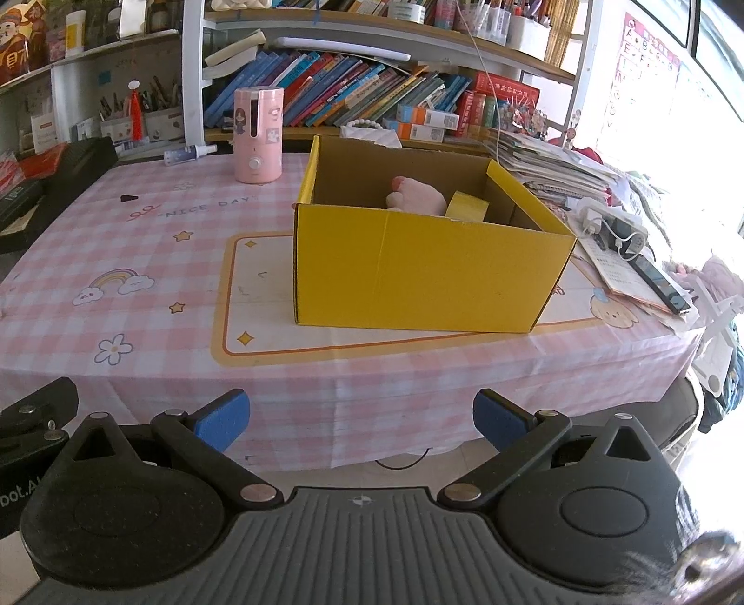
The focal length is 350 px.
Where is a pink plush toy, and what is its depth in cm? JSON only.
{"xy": [415, 196], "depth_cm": 38.9}
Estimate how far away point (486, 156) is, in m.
0.785
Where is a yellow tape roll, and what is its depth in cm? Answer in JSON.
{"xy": [467, 206], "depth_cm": 36.9}
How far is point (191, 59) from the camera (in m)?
0.509
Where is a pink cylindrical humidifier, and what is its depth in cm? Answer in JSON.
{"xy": [256, 135], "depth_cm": 48.9}
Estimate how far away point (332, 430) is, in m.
0.323
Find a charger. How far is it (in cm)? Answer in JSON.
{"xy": [621, 236], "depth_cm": 50.7}
